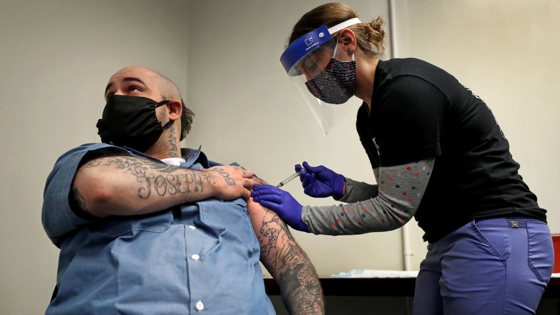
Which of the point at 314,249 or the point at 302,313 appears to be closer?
the point at 302,313

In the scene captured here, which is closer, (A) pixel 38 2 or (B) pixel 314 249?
(A) pixel 38 2

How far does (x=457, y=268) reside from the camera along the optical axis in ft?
3.93

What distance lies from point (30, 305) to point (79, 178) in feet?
4.16

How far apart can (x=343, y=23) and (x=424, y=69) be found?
35 centimetres

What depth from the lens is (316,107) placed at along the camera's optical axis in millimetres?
1688

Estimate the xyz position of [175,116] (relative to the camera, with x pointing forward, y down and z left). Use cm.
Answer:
(151, -16, 40)

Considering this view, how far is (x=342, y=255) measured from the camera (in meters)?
2.49

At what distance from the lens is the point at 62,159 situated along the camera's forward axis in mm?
1134

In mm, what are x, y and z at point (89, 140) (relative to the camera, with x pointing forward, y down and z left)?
(2309, -100, 1111)

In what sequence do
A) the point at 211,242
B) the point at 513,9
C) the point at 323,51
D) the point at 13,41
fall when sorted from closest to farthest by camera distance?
the point at 211,242 → the point at 323,51 → the point at 13,41 → the point at 513,9

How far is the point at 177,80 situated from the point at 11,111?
1.38 meters

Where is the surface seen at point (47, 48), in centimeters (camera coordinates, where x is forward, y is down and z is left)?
(213, -59, 125)

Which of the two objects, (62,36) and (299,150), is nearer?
(62,36)

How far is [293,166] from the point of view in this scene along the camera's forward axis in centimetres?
273

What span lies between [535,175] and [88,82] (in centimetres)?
261

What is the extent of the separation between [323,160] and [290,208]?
4.18 ft

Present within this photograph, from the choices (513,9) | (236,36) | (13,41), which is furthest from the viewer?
(236,36)

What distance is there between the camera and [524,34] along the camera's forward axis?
2.31 meters

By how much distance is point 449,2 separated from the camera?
2512mm

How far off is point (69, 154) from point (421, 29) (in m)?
2.23

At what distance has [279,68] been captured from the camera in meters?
2.91

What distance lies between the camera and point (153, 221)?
1.10m
